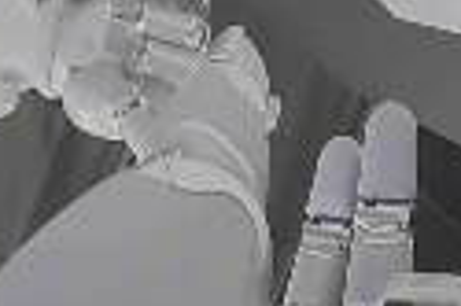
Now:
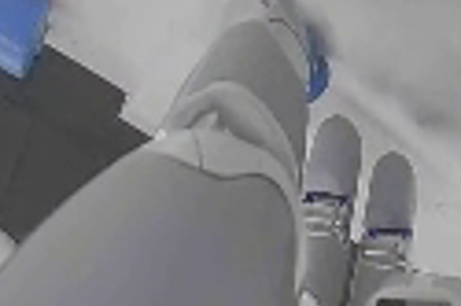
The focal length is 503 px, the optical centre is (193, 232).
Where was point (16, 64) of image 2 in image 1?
out of view
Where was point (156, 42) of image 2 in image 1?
out of view
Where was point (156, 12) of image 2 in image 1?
out of view
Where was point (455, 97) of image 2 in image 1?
out of view
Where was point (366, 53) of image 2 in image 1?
out of view
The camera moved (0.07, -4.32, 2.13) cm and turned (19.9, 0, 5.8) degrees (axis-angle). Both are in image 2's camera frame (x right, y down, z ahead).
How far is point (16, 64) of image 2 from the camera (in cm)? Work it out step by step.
In image 1: out of view, so can't triangulate
Depth ≈ 19.7 cm
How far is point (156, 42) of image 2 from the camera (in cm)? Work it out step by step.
In image 1: out of view, so can't triangulate
Depth ≈ 19.4 cm
